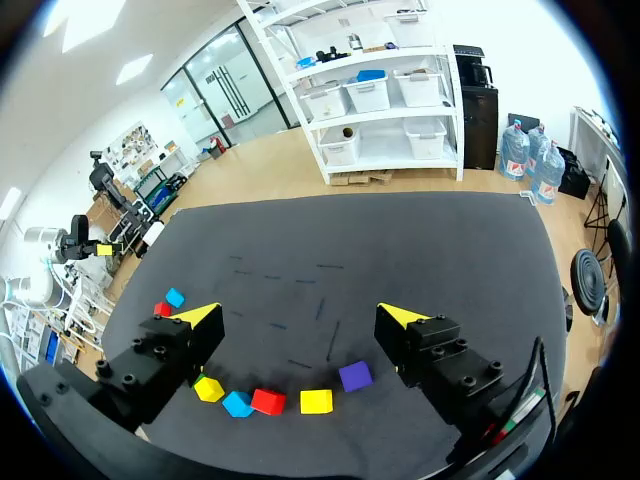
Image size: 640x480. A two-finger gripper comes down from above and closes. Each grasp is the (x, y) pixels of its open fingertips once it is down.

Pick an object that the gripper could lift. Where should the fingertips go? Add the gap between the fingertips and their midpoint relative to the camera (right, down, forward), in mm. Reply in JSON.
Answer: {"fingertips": [[337, 384], [379, 369]], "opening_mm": 53, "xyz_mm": [61, 171, 203]}

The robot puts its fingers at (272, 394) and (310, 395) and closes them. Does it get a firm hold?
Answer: No

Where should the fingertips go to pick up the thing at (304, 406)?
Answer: [[298, 401], [340, 400]]

